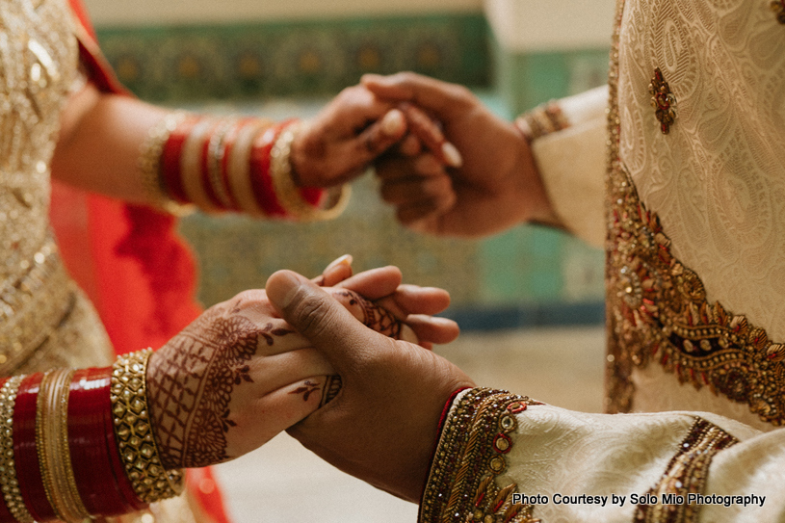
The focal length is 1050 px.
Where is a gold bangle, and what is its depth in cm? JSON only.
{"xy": [140, 431], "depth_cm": 47.4}
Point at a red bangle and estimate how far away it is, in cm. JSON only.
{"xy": [95, 446], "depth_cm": 47.4}
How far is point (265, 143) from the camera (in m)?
0.706
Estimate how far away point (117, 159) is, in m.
0.694
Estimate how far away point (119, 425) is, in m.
0.474
